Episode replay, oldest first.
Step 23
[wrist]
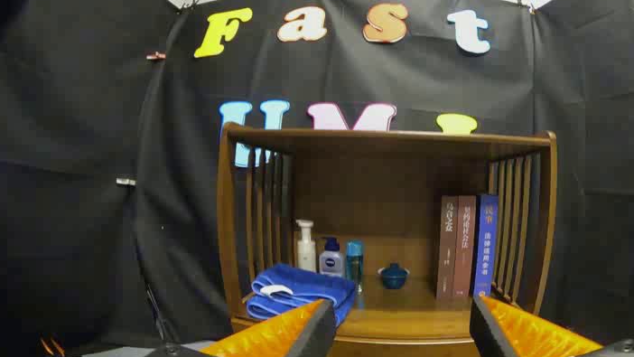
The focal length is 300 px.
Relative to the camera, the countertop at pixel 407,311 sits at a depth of 0.512 m.
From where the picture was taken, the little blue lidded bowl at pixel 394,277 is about 0.631 m away.
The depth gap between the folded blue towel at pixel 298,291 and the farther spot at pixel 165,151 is 0.802 m.
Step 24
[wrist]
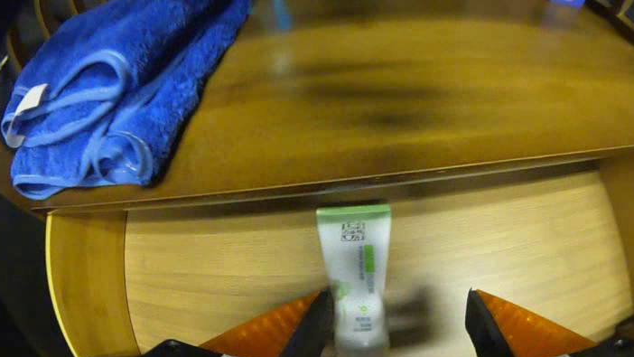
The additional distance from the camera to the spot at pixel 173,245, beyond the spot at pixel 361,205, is 0.035 m.
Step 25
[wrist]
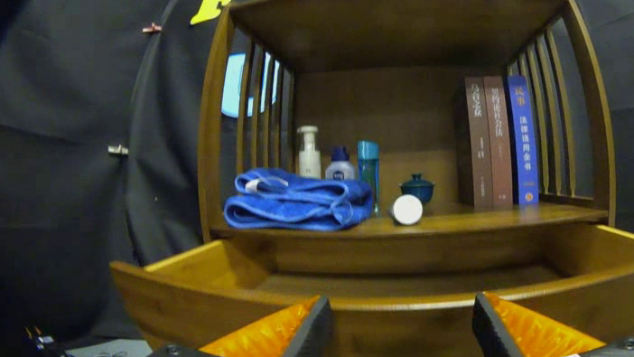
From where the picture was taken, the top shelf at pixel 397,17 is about 0.409 m away.
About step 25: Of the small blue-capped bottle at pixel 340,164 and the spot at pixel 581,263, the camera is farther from the small blue-capped bottle at pixel 340,164.
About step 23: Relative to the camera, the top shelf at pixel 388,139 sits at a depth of 0.446 m.
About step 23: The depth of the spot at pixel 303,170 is 0.820 m.
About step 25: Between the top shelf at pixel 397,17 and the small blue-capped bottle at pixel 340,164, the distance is 0.328 m.
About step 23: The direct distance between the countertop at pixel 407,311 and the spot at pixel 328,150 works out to 0.419 m.
